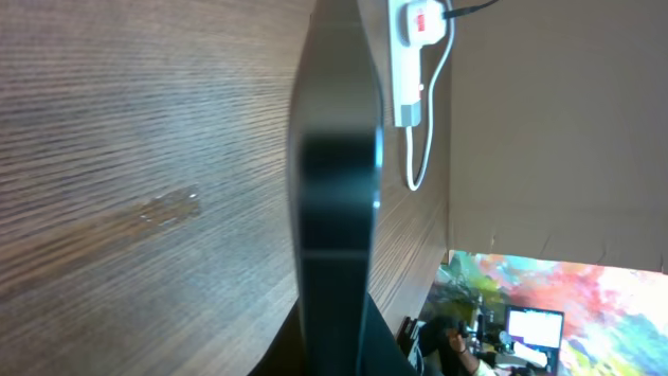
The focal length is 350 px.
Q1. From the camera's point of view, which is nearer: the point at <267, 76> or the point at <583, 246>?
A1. The point at <267, 76>.

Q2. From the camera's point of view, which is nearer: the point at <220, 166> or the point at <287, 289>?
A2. The point at <220, 166>.

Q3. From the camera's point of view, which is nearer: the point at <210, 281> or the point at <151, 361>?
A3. The point at <151, 361>.

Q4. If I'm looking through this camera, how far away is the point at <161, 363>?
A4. 16.7 cm.

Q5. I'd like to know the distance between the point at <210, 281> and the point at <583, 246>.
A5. 85.1 cm.

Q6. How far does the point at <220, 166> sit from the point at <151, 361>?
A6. 10.3 cm.

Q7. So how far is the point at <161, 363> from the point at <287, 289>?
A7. 10.5 cm.

